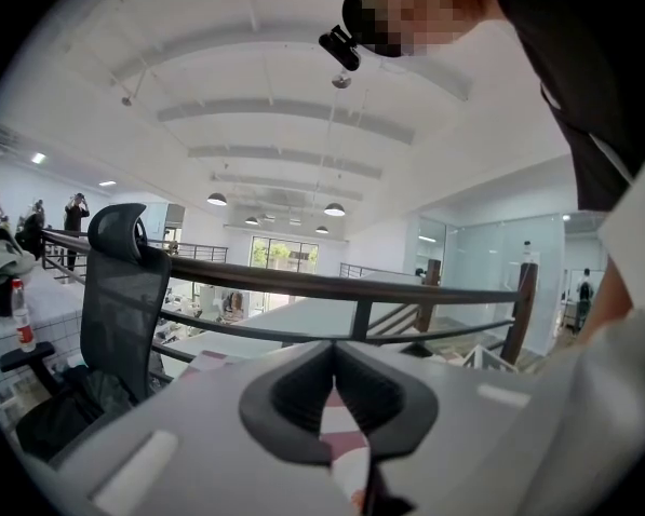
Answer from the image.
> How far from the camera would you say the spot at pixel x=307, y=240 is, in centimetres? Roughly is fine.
~563 centimetres
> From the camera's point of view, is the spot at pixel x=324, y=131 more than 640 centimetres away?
No
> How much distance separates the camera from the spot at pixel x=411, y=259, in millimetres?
~3159 millimetres
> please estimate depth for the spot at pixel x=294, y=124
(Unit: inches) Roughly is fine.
~103 inches
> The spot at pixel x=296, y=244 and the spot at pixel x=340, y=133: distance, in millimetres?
~3651 millimetres
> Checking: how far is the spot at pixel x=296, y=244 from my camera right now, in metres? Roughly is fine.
~5.55 metres
